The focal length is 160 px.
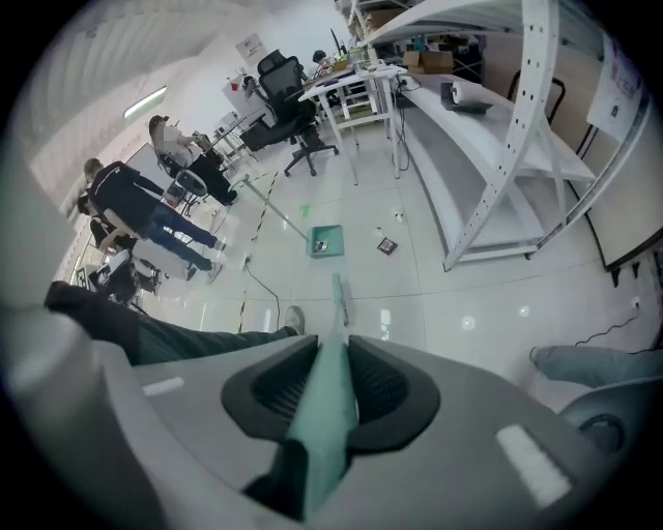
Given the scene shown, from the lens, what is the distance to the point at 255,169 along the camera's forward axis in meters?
2.310

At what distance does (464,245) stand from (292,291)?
101.1 cm

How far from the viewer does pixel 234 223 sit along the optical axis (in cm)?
177.2

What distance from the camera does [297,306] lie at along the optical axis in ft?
3.242

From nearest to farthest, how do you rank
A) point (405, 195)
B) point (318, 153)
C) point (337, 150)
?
1. point (405, 195)
2. point (337, 150)
3. point (318, 153)

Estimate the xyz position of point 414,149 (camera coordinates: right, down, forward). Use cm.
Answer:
(61.2, -84.7, 95.8)

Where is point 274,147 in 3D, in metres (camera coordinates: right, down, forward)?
(-1.136, -2.164, 2.478)

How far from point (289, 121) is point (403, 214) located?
141.5cm

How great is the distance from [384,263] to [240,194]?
7.677 feet

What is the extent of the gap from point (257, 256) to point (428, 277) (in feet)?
4.409

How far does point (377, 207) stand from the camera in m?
1.084

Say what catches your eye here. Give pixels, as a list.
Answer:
- broom (340, 314)

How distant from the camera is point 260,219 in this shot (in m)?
1.559

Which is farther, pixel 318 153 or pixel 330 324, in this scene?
pixel 318 153

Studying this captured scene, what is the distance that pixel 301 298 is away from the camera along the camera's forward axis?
3.321ft

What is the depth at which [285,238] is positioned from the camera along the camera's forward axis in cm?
129.3

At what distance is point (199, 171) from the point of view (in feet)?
4.960
